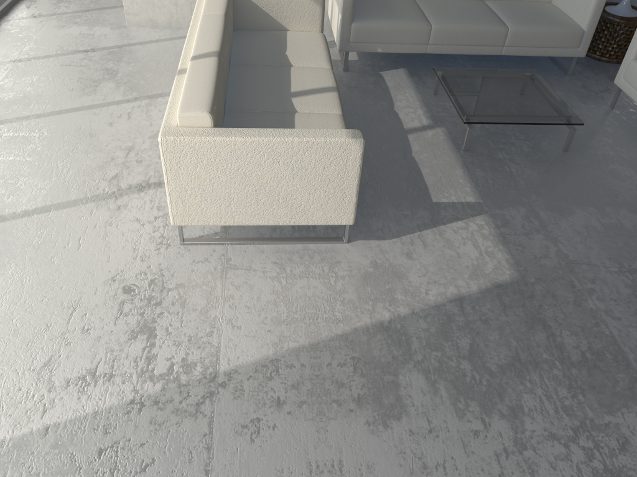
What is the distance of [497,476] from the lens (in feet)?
5.78

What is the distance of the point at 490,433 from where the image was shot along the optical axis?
6.16 ft

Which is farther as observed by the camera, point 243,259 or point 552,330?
point 243,259

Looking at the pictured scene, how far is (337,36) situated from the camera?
13.1 feet

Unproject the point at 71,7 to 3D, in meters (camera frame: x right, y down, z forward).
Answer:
(-2.16, -2.02, 4.81)

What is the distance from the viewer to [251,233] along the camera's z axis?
8.57ft

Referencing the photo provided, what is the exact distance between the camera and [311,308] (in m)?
2.27

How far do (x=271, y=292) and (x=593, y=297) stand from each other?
1403mm

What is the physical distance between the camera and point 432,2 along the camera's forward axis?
4248mm

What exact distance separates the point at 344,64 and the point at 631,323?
8.69 feet

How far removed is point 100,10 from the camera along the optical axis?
4781mm

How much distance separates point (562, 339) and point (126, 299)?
1771 mm

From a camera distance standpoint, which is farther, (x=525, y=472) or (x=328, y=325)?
(x=328, y=325)

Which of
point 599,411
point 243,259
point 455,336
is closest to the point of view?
point 599,411

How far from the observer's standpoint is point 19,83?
3.66m

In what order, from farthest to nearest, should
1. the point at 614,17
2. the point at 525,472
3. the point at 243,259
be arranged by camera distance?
the point at 614,17 → the point at 243,259 → the point at 525,472

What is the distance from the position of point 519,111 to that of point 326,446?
2.41 meters

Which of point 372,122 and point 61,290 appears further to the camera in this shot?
point 372,122

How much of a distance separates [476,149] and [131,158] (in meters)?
2.01

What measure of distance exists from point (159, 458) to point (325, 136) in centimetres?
129

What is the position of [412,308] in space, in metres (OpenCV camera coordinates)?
(0.39, 0.29, 2.30)

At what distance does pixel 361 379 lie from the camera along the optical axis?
2017mm

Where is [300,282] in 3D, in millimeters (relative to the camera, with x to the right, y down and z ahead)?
(-79, 189, 2382)
